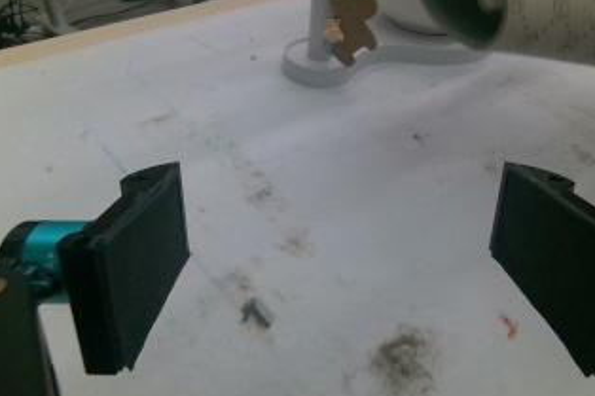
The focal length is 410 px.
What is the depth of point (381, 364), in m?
0.170
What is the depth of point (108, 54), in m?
0.340
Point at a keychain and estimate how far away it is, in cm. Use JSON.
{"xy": [349, 35], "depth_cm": 29.7}
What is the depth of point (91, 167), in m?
0.242
